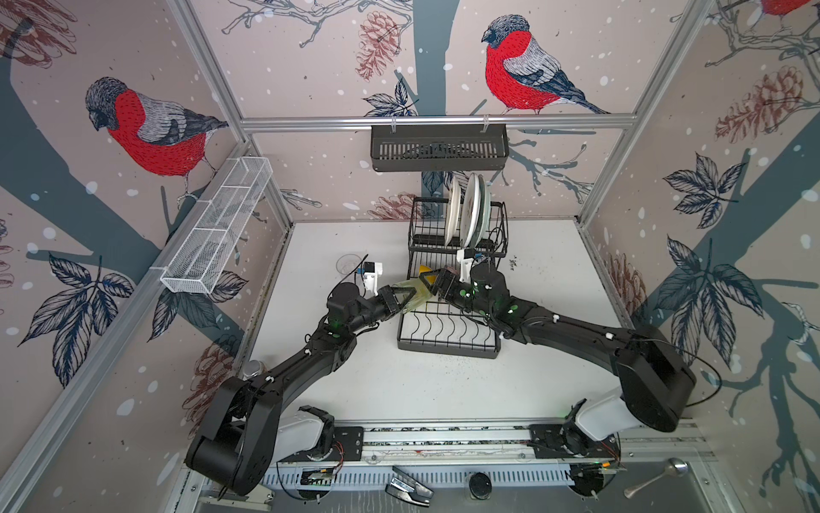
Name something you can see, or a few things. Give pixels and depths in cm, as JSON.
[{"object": "white plate blue rim", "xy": [470, 223], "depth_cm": 75.7}, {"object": "cream white plate", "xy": [453, 211], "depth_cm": 76.4}, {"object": "pale green plate", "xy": [485, 198], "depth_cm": 75.5}, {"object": "white wire mesh shelf", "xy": [222, 219], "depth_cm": 81.1}]
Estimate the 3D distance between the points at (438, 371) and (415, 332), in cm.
12.6
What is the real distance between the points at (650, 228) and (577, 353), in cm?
58.9
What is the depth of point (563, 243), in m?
1.168
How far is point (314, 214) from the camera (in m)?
1.256
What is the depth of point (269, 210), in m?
1.178
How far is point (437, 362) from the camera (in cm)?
87.8
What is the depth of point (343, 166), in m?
1.092
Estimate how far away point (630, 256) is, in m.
0.984
